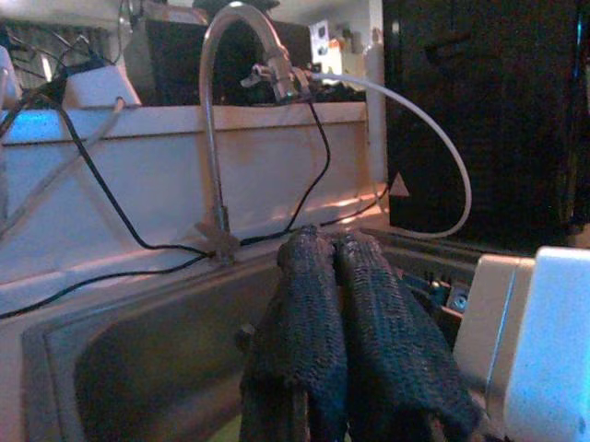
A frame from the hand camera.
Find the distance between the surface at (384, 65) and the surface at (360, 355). Approx. 0.612 m.
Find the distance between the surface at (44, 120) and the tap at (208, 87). Approx. 0.194 m.
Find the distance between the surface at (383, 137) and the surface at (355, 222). Approx. 0.175 m.
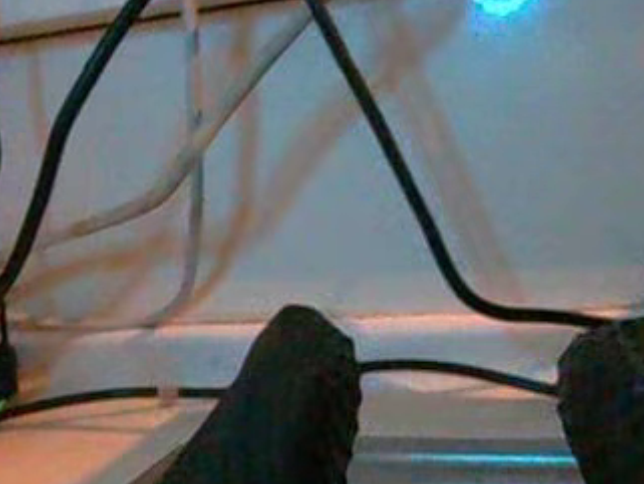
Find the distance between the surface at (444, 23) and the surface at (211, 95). Approx. 0.118 m.
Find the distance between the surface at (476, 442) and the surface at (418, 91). Approx. 0.159 m.
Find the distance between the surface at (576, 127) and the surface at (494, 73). Approx. 0.044 m.
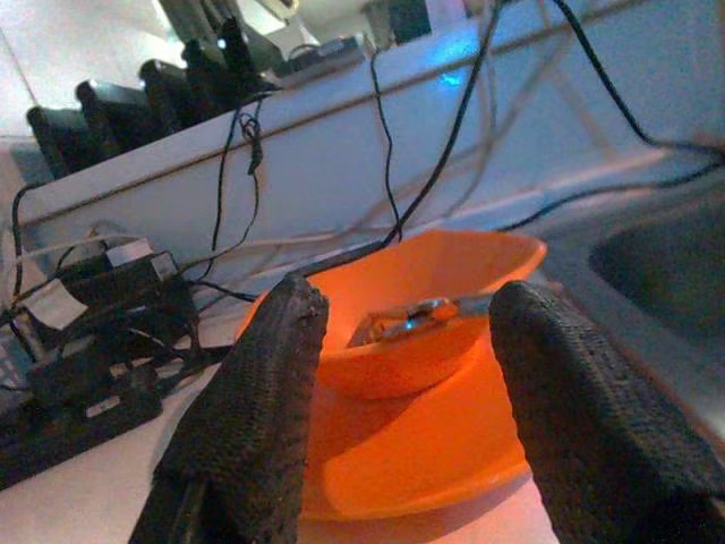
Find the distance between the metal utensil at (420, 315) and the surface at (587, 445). Approx. 0.099 m.
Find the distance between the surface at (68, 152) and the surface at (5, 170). Approx. 0.087 m.
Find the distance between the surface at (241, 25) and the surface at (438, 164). Approx. 0.314 m.
